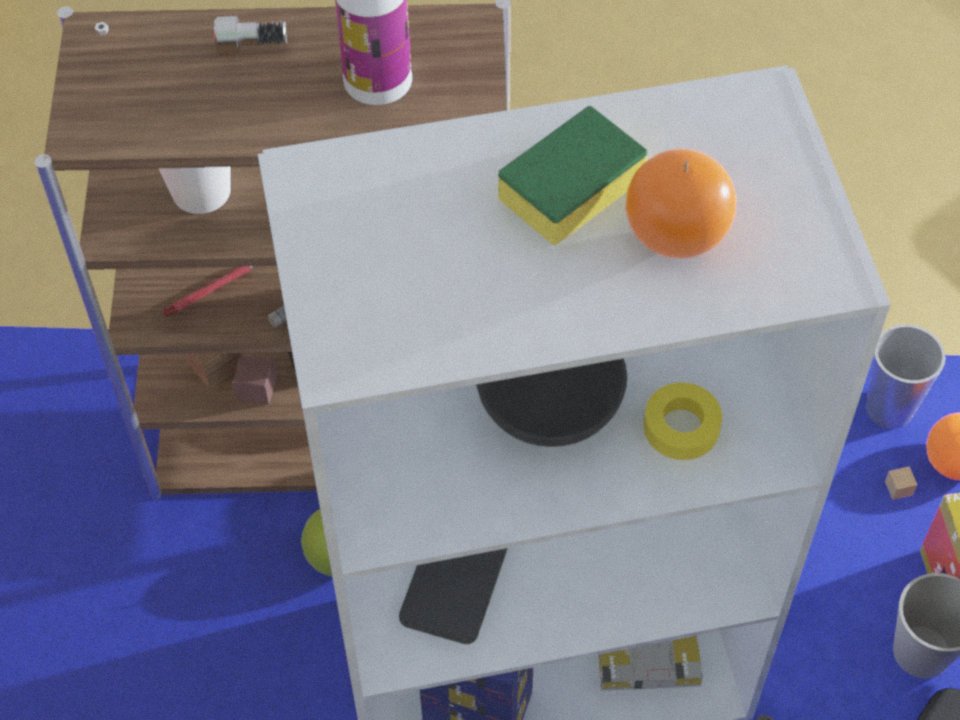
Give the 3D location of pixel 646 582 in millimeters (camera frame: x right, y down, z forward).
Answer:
(150, 201, 1564)

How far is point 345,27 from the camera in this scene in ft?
4.556

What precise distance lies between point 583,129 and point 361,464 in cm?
33.6

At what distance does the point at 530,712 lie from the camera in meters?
1.752

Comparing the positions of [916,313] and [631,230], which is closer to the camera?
[631,230]

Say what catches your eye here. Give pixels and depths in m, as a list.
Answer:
- pen (205, 290): 1.683 m

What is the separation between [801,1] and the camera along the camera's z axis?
3.370 m

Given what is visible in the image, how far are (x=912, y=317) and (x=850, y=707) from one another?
1325 millimetres

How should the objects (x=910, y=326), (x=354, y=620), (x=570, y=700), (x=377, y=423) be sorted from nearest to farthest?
(x=377, y=423), (x=354, y=620), (x=570, y=700), (x=910, y=326)

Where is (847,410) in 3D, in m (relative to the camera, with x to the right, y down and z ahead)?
(0.265, 0.036, 1.251)

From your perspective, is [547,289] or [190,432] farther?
[190,432]

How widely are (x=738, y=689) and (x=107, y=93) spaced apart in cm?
85.6

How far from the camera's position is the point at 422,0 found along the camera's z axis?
3379mm

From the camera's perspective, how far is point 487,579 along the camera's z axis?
1.558m

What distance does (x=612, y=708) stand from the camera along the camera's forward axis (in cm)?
175.4

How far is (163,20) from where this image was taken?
1.509 metres

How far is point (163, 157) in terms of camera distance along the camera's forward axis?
4.674ft

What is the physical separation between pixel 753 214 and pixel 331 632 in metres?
0.810
